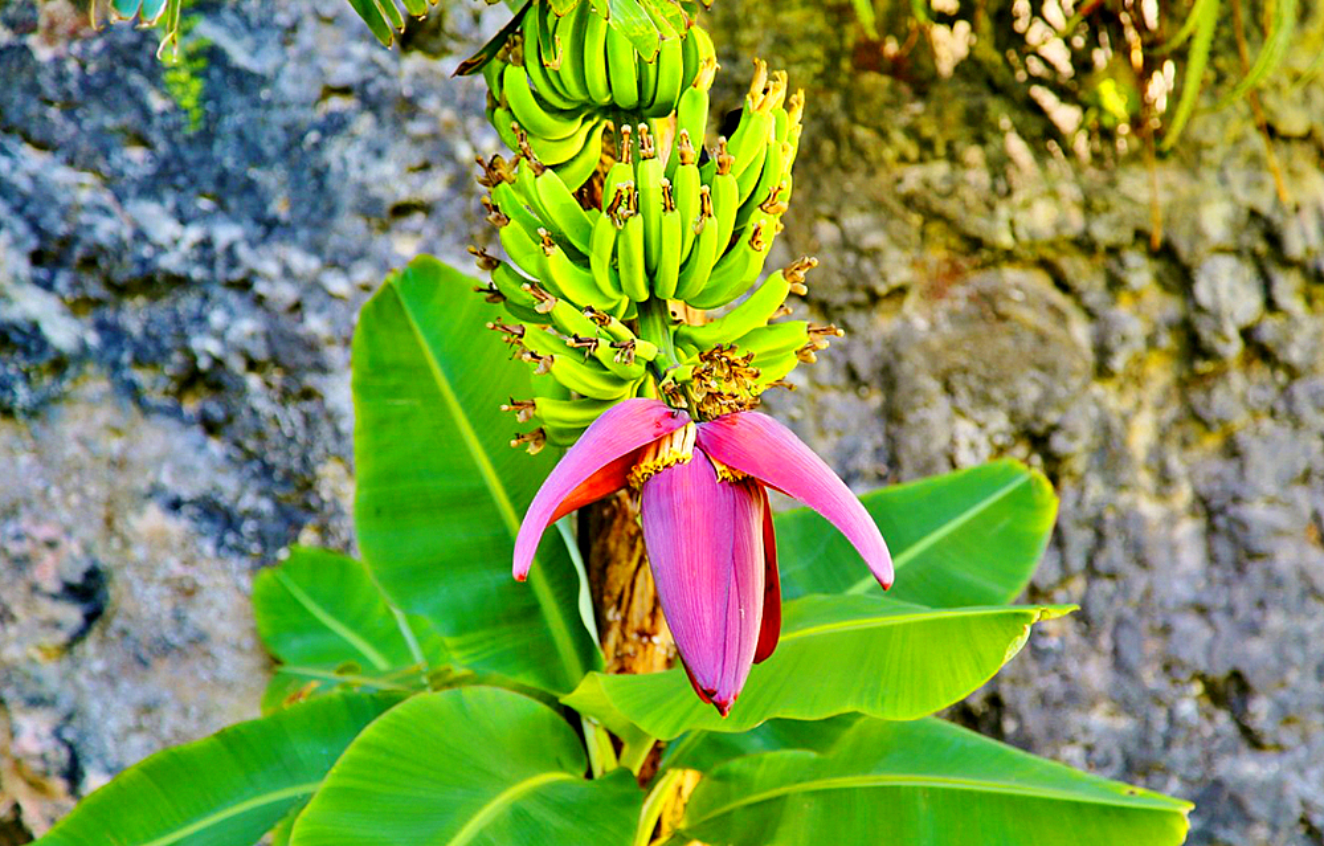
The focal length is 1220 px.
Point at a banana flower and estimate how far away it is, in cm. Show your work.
Position in the image: (705, 523)
Edges: (585, 430), (885, 587)
Apparent span = √((885 − 585)² + (587 − 430)²) = 339 px
Actual span ≈ 28.0 cm
Depth = focal length × actual span / apparent span = 1220 × 28.0 / 339 = 100.8 cm
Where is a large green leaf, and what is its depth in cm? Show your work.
Position in the image: (832, 667)
Edges: (566, 703), (1070, 608)
Apparent span = √((1070 − 566)² + (703 − 608)²) = 513 px
Actual span ≈ 49.9 cm
Depth = focal length × actual span / apparent span = 1220 × 49.9 / 513 = 118.7 cm
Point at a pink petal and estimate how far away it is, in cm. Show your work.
Position in the image: (707, 572)
Edges: (694, 453), (726, 712)
Apparent span = √((726 − 694)² + (712 − 453)²) = 261 px
Actual span ≈ 21.5 cm
Depth = focal length × actual span / apparent span = 1220 × 21.5 / 261 = 100.5 cm
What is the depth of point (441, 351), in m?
1.473
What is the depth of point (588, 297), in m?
1.151
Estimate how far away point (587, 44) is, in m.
1.179
